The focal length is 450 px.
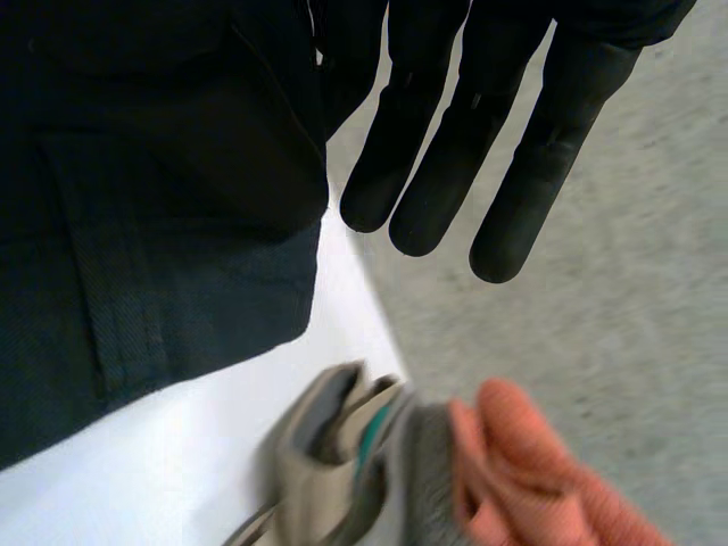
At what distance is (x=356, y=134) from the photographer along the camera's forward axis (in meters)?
0.578

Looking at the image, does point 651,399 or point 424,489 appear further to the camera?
point 651,399

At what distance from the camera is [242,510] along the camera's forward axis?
23.4 centimetres

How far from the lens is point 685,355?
0.538 m

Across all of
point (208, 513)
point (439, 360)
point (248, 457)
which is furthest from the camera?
point (439, 360)

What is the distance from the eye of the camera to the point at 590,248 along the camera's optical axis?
0.540 meters

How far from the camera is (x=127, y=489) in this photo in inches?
7.08

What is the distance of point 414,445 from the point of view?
289 mm

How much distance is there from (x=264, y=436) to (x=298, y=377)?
6.8cm

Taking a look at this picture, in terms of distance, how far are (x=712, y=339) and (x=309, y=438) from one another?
512mm

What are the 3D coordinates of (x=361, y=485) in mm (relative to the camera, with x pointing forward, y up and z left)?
(239, -116, -1)

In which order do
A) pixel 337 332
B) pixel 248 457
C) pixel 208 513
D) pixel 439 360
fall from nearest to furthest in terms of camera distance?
pixel 208 513, pixel 248 457, pixel 337 332, pixel 439 360

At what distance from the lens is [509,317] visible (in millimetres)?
581

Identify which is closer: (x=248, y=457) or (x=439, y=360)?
(x=248, y=457)

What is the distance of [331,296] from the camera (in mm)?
458

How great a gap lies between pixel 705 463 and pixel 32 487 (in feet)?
2.301

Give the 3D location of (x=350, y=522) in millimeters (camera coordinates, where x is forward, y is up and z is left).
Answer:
(216, -123, 4)

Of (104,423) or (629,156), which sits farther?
(629,156)

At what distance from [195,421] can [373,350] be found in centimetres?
31.9

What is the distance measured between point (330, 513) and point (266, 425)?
0.268ft

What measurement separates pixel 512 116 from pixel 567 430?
41.2cm

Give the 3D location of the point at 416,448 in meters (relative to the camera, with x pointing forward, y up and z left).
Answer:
(0.285, -0.115, -0.036)

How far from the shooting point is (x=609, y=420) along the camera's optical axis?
0.576 m
